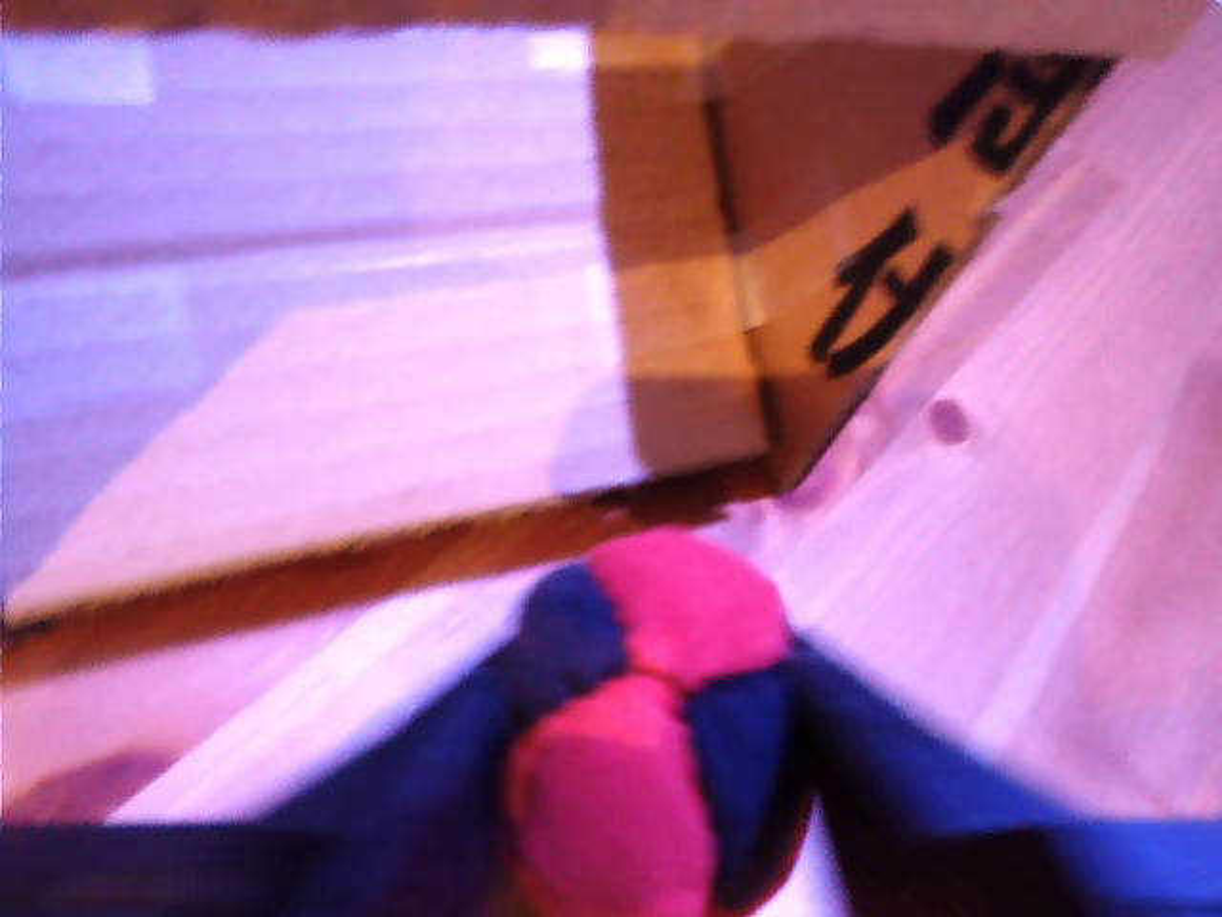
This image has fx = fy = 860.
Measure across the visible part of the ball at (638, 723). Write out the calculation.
Actual size ≈ 3.2 cm
Edge pixels: (521, 725), (794, 721)
Size in the image = √((794 − 521)² + (725 − 721)²) = 273 px
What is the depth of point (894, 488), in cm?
19.3
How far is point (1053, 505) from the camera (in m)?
0.202
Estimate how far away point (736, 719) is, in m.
0.094
